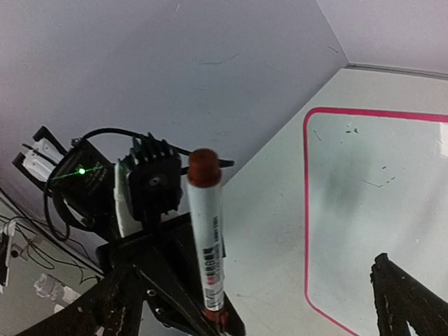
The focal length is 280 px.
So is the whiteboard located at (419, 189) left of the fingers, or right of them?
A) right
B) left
A
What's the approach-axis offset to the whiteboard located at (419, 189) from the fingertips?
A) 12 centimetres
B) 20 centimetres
A
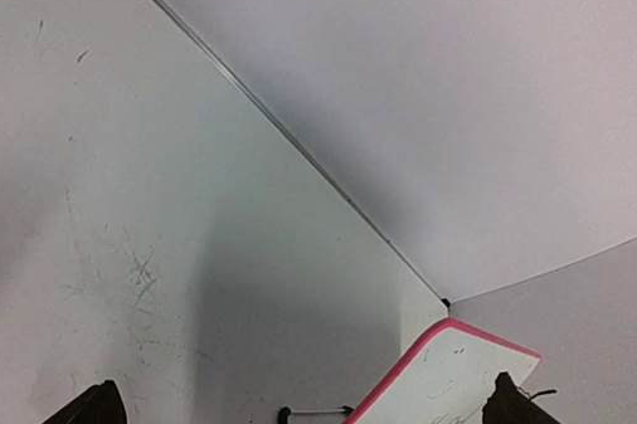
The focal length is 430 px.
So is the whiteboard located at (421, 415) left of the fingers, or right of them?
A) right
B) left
A
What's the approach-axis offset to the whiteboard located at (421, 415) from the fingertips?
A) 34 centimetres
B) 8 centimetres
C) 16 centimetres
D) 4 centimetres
C
